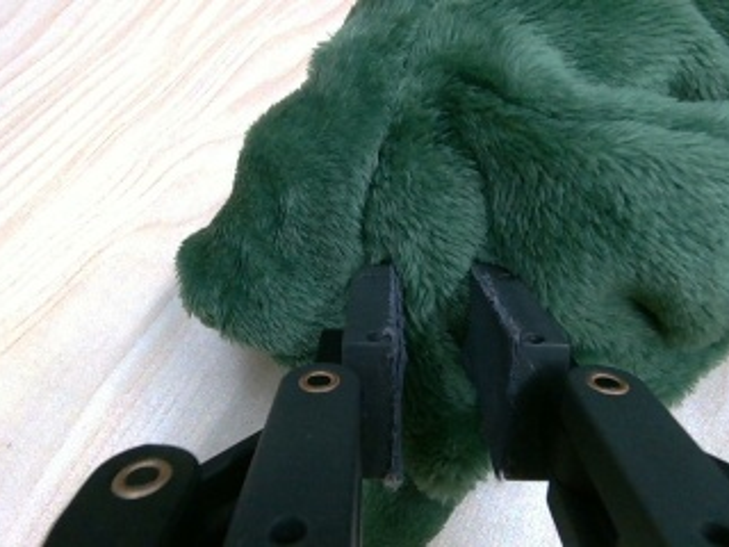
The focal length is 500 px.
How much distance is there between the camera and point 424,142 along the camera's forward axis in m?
0.09

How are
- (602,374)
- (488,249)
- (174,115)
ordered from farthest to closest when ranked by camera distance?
(174,115) > (488,249) > (602,374)

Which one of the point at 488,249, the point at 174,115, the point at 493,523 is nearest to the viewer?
the point at 488,249

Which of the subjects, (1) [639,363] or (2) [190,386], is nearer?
(1) [639,363]

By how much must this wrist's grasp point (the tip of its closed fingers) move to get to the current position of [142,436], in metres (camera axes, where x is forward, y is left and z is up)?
(0.021, 0.074, -0.036)

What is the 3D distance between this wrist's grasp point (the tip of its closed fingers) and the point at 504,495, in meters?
0.06

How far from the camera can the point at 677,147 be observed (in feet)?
0.29

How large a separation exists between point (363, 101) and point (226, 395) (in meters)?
0.09

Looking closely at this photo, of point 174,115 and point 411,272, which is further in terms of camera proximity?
point 174,115

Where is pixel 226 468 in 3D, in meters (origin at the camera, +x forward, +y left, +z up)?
(0.066, 0.018, -0.026)

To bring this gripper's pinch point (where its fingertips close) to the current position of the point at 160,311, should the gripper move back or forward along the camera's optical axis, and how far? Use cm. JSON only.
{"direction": "forward", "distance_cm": 3.7}

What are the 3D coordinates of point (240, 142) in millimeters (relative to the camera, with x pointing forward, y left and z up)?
(179, 44, 47)

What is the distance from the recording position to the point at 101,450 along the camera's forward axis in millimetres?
132

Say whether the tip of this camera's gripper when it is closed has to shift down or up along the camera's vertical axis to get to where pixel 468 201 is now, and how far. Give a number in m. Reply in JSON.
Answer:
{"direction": "up", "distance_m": 0.021}

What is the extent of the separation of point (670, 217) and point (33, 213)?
0.18m

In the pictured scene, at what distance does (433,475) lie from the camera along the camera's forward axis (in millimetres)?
92

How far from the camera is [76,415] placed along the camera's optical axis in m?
0.14

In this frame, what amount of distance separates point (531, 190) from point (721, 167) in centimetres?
2.9

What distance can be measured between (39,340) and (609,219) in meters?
0.15

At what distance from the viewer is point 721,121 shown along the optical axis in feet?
0.25

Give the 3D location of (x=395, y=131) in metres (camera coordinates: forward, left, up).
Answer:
(0.097, -0.006, 0.028)

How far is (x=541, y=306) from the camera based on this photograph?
8.0 cm

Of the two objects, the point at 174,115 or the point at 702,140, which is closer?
the point at 702,140

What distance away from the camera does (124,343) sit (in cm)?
14.5

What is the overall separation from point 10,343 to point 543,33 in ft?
0.52

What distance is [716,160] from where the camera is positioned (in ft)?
0.25

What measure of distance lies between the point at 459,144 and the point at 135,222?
0.12 m
